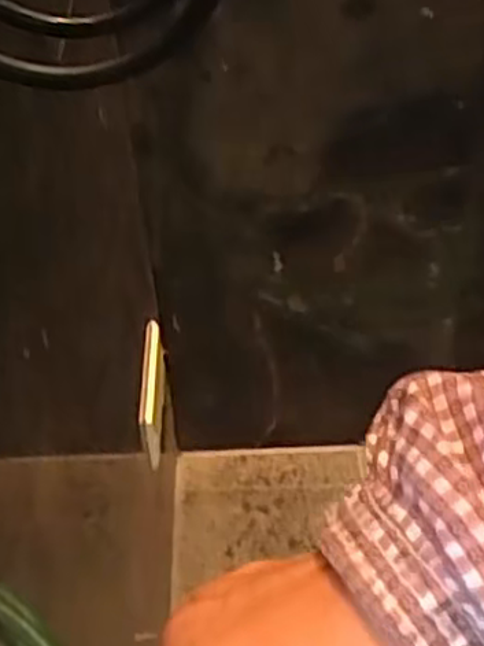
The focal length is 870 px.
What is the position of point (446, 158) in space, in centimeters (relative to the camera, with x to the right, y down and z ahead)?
(25.6, -20.7, 109.9)

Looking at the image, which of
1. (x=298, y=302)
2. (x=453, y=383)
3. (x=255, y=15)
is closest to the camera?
(x=453, y=383)

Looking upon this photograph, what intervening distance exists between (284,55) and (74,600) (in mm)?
815

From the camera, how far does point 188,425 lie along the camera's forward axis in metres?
1.413

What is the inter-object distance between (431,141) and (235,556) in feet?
2.181

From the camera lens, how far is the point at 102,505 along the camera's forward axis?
1387 mm

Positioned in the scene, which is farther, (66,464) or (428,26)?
(66,464)

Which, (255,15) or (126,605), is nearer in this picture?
(255,15)

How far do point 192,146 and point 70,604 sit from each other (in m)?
0.678

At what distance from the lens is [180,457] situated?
4.736 feet

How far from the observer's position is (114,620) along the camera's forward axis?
128.5 cm

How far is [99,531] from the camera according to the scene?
1363mm

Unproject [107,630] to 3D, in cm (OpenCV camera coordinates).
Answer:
(-19.0, 42.4, 127.1)

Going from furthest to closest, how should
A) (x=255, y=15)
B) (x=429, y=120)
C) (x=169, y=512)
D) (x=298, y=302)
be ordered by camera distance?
(x=169, y=512) > (x=298, y=302) > (x=429, y=120) > (x=255, y=15)

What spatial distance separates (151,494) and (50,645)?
300 mm

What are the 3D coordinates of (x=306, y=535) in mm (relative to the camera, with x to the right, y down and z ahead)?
(92, 308, 1353)

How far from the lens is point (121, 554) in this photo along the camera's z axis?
135.0 cm

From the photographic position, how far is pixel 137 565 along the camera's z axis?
1347mm

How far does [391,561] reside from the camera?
23.9 centimetres

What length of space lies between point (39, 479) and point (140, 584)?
0.222 metres

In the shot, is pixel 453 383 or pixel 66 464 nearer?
pixel 453 383

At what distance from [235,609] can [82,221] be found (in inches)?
21.64

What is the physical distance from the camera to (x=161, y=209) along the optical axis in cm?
112.1
